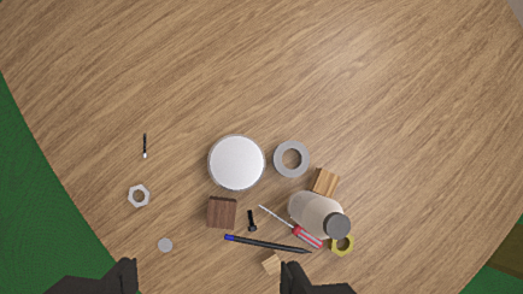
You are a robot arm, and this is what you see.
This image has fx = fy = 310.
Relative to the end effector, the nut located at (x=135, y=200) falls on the left.
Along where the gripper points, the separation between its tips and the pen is 32.1 cm.
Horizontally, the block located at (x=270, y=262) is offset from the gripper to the right.
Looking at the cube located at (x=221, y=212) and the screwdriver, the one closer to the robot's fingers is the cube.
